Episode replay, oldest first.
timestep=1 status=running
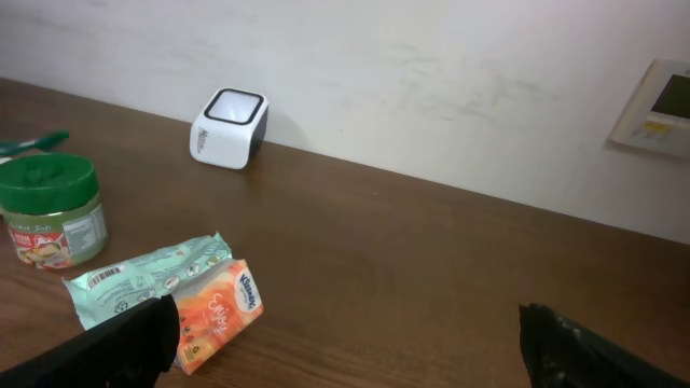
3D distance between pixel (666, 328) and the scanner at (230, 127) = 598mm.
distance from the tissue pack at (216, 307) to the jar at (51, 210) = 159mm.
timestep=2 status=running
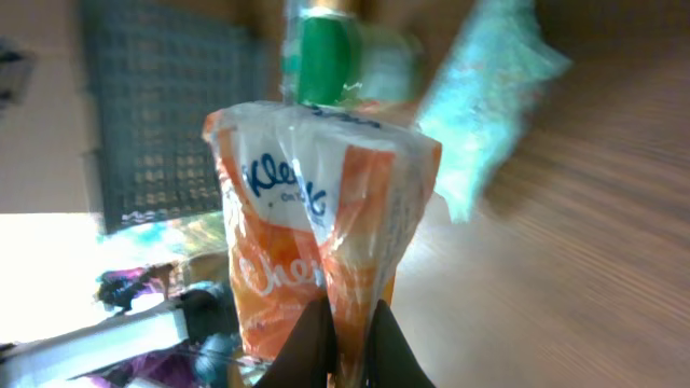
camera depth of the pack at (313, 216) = 83mm.
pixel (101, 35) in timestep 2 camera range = 503mm.
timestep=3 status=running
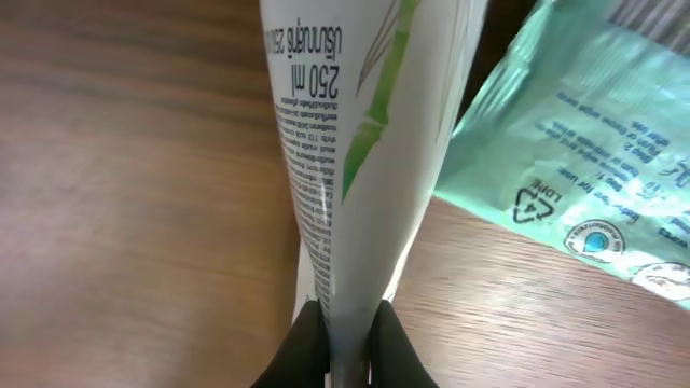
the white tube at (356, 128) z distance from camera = 66mm.
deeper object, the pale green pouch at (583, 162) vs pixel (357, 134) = The pale green pouch at (583, 162).
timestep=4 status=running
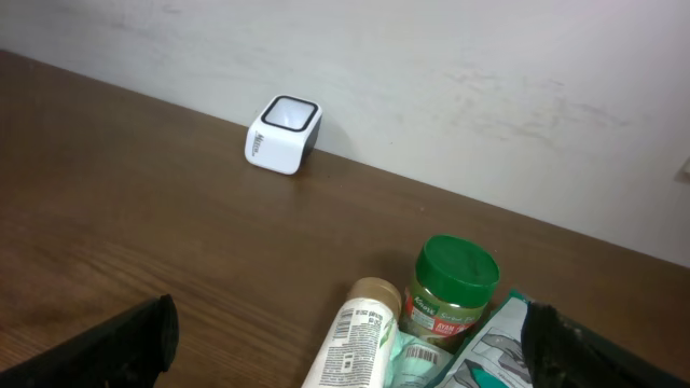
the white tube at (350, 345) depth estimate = 245mm.
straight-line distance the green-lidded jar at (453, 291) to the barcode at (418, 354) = 55mm.
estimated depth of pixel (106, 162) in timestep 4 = 468mm.
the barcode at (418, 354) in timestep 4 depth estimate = 266mm.
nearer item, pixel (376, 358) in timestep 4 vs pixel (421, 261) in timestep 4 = Pixel (376, 358) in timestep 4.
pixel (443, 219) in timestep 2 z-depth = 270mm.
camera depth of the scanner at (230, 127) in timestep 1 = 509mm.
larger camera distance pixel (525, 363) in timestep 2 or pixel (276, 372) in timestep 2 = Pixel (525, 363) in timestep 2.
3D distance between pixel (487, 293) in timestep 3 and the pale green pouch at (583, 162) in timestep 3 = 65mm.
